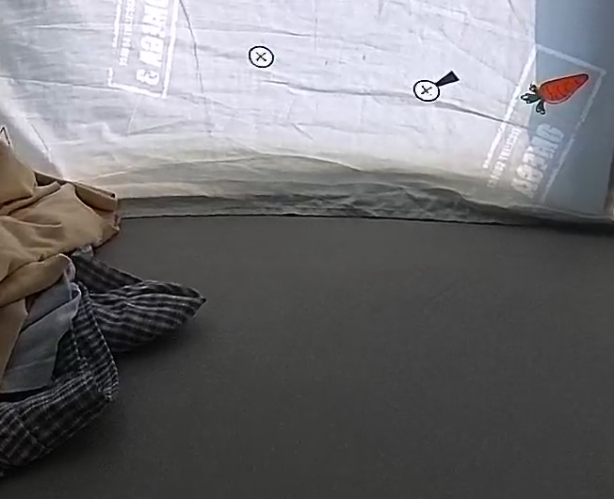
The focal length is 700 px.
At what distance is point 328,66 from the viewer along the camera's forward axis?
2.558ft

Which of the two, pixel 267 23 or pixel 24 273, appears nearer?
pixel 24 273

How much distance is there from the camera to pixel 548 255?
2.349ft

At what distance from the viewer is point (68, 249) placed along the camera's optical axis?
703 mm

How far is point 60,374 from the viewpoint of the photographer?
58.8 cm

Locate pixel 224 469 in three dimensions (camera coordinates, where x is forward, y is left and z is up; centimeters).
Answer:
(48.1, 6.1, -15.2)

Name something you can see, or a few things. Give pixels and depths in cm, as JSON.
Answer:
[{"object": "checked shirt", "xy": [32, 410], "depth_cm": 50.8}, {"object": "dark grey table", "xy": [475, 438], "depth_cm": 48.3}]

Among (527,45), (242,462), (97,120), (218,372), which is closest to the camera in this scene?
(242,462)

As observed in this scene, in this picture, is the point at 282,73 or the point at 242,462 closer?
the point at 242,462

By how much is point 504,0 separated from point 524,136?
0.160 m

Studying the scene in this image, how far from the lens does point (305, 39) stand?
0.769 metres

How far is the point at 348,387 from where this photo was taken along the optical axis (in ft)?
1.802

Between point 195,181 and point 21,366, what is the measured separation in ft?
1.249

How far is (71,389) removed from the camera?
20.19 inches

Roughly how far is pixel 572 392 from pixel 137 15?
0.637 m

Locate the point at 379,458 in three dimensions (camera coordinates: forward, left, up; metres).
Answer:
(0.474, -0.050, -0.145)

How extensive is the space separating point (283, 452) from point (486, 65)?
1.536 feet

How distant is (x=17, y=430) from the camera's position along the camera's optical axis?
50.0 centimetres
